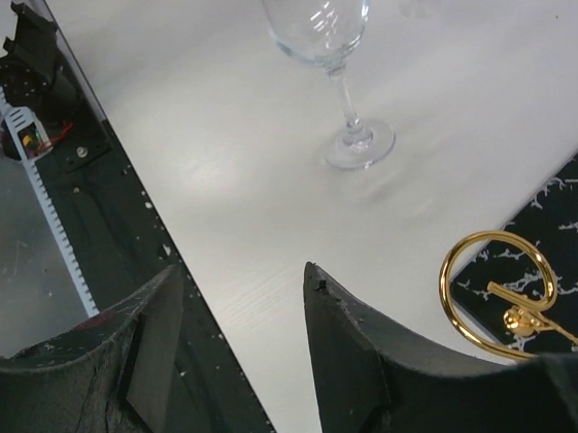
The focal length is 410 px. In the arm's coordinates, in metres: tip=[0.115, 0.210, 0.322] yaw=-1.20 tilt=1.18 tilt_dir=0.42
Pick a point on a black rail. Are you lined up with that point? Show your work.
Black rail: pixel (120, 217)
Spot straight below the gripper: (283, 322)
Gap right in the picture ≈ -0.202 m
Gap up in the picture ≈ 0.130 m
Picture right, in the arm's axes = (cos(yaw), sin(yaw)) = (cos(-1.20), sin(-1.20)) = (0.362, -0.932)
Picture up, in the arm's axes = (-sin(yaw), cos(yaw)) = (0.932, 0.362)
Move = gap right * picture right + gap up * picture up = -0.202 * (0.362, -0.932) + 0.130 * (0.932, 0.362) = (0.048, 0.235) m
Goal = tip + move = (0.115, 0.210) + (0.048, 0.235) = (0.163, 0.445) m
Distance to move = sqrt(0.048^2 + 0.235^2) = 0.240 m
Lined up (within 0.02 m)? 0.240 >= 0.02, so no
